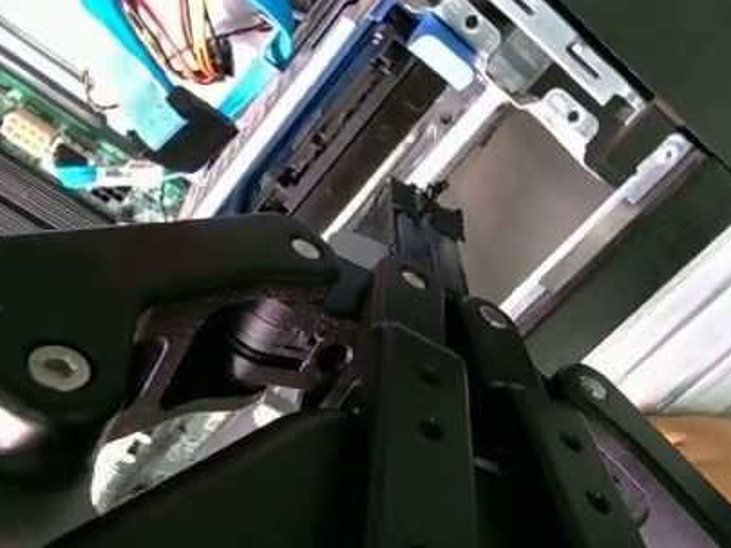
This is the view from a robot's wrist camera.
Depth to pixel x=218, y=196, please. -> 19.8 centimetres.
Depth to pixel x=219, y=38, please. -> 31.1 centimetres.
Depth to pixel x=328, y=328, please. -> 11.1 centimetres.
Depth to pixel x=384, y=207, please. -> 15.3 centimetres.
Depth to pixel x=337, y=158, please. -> 18.9 centimetres.
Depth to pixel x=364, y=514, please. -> 6.8 centimetres.
